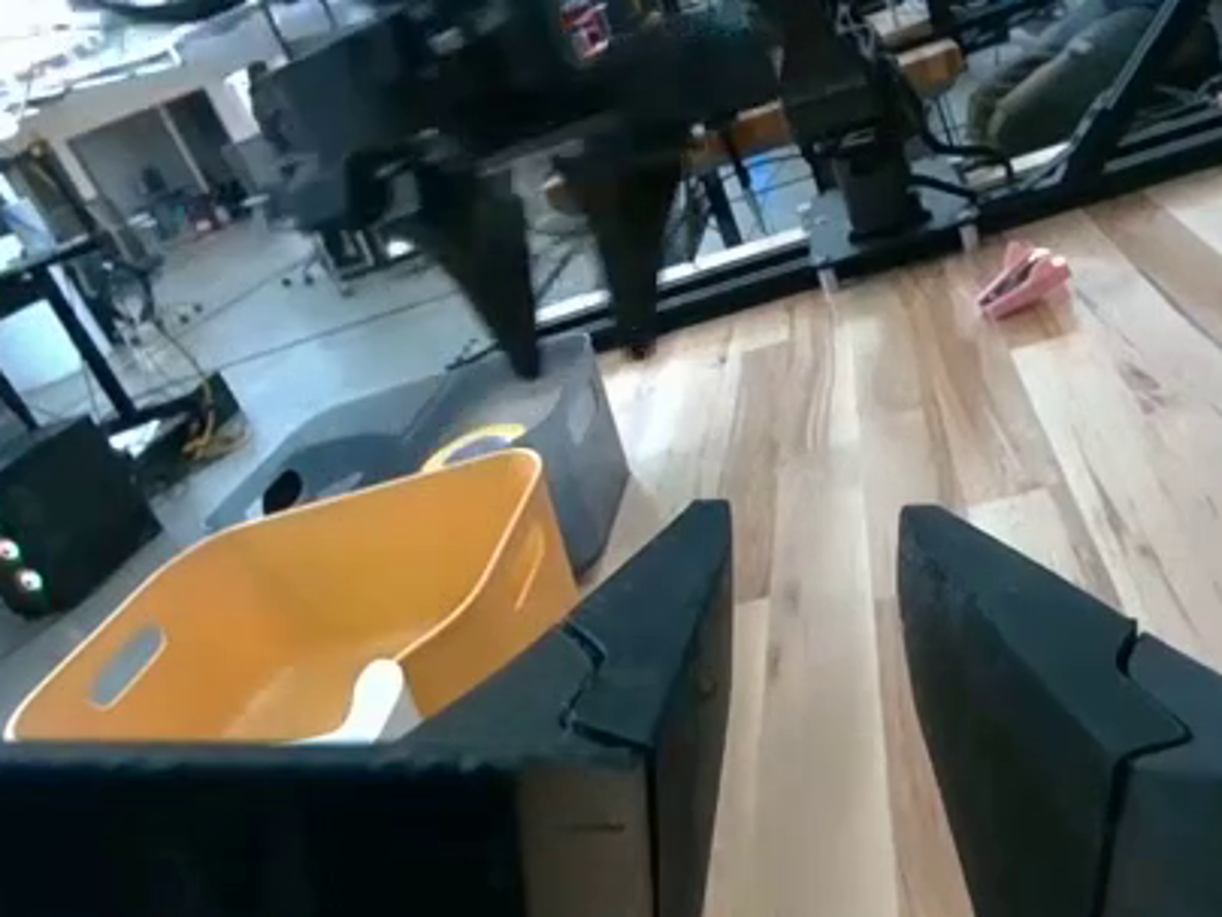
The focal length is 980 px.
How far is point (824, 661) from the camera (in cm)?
37.2
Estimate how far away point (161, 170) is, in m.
4.581
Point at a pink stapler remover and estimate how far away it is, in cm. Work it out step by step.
Position in the image: (1035, 276)
Opposite edges: (1007, 317), (1046, 248)
Size in the image = √((1046 − 1007)² + (317 − 248)²) = 79 px
Actual size ≈ 5.0 cm
Distance from the camera = focal length × actual size / size in the image = 980 × 5.0 / 79 = 62.0 cm
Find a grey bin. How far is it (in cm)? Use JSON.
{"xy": [370, 443], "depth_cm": 65.1}
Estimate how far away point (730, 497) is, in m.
0.514
